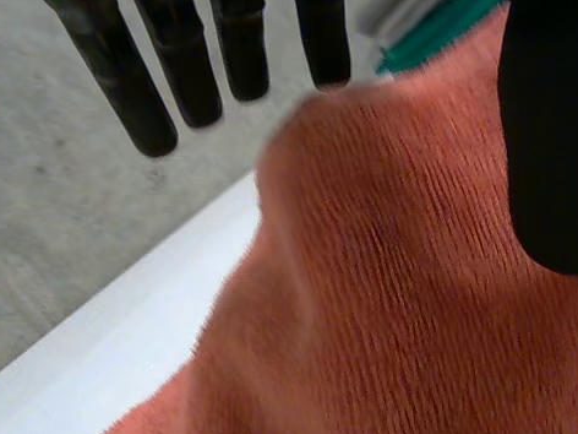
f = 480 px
Of the two, the surface at (282,117) and the surface at (91,278), the farther is the surface at (282,117).
In this image, the depth of the surface at (38,298) is roughly 55.0 cm.
Along the optical axis, the surface at (97,98) is offset behind the surface at (104,332) by 18.9 cm.
From where the picture was taken, the surface at (61,243) is about 57.2 cm away.
The direct distance between the surface at (92,92) and the surface at (282,117) works out to 30.0 cm.
